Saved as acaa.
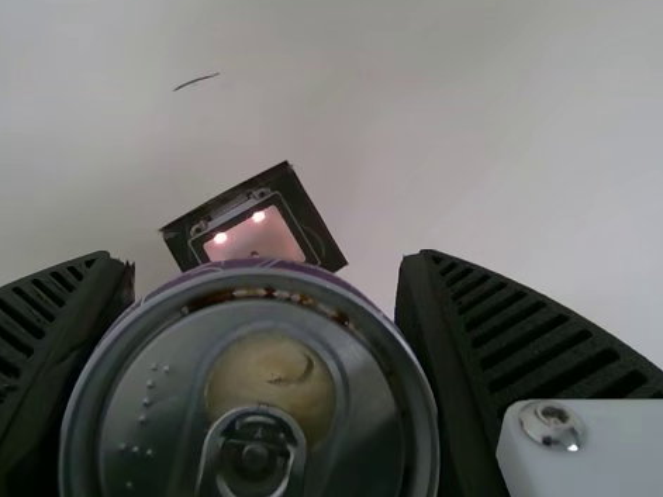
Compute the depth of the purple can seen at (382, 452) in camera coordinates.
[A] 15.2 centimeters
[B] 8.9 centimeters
B
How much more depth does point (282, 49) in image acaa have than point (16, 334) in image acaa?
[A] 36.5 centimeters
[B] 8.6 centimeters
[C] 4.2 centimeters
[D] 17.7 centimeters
D
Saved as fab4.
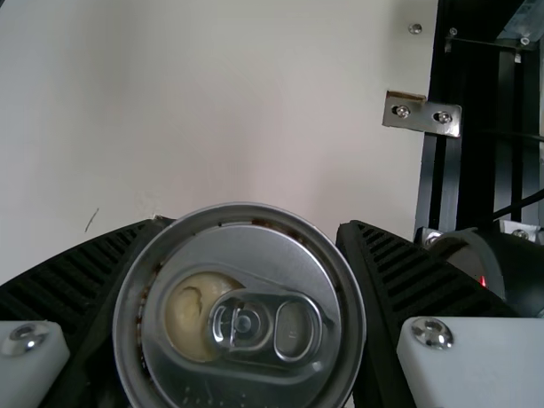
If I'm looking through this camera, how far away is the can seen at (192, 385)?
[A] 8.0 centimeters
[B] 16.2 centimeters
A
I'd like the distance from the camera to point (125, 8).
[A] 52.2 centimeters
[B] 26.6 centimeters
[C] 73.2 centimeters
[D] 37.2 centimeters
D
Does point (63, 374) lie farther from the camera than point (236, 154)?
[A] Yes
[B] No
B
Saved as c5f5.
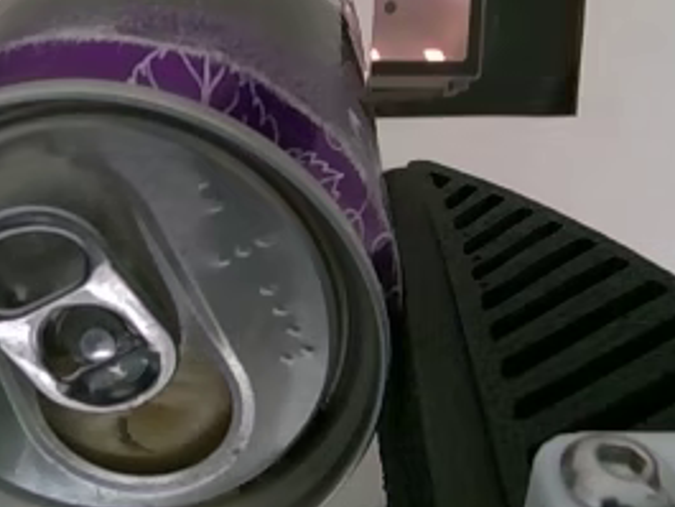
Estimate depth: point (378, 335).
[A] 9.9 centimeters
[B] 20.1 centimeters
A
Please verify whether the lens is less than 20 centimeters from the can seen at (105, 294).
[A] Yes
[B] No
A
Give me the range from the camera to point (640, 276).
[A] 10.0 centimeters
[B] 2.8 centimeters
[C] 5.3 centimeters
A
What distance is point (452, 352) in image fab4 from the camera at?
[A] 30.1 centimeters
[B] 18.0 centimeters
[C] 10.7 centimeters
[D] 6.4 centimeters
D
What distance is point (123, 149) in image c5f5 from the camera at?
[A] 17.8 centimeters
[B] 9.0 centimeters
B
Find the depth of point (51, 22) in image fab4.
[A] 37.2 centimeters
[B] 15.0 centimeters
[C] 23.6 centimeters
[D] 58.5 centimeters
A
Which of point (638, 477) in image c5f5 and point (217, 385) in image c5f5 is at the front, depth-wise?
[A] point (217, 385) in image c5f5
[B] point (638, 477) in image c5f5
B
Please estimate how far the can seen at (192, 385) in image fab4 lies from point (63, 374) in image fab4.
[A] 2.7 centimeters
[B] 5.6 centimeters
A
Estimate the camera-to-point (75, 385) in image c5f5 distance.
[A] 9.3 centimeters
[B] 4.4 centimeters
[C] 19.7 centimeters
A
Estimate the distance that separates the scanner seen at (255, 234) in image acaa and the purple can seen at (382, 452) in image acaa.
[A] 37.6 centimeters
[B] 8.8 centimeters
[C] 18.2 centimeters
C
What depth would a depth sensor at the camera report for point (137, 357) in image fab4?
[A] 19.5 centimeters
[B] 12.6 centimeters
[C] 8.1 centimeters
C
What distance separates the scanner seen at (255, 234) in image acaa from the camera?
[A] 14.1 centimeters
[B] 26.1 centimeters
B
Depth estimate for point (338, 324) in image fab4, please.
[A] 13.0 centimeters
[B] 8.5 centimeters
B
